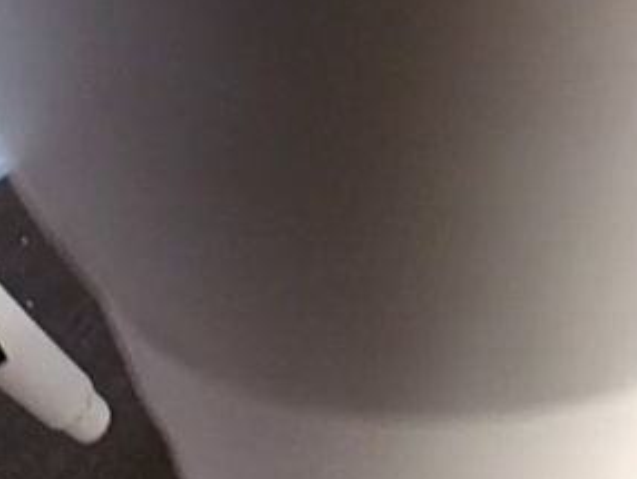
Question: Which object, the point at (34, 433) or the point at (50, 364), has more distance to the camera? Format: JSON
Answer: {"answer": "point at (34, 433)"}

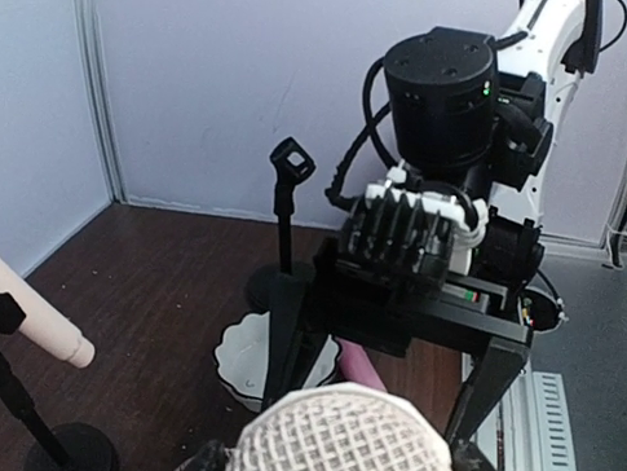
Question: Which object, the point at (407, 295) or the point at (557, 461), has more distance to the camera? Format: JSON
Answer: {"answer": "point at (557, 461)"}

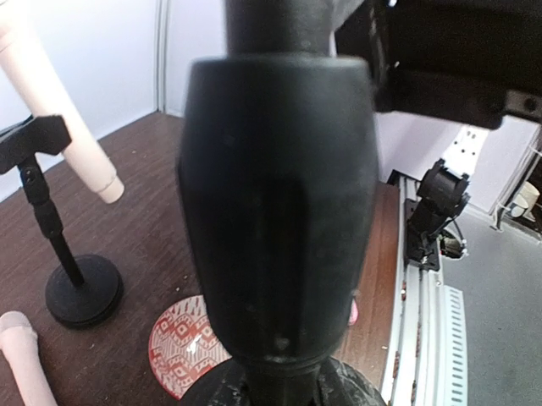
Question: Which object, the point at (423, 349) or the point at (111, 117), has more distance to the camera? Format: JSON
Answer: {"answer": "point at (111, 117)"}

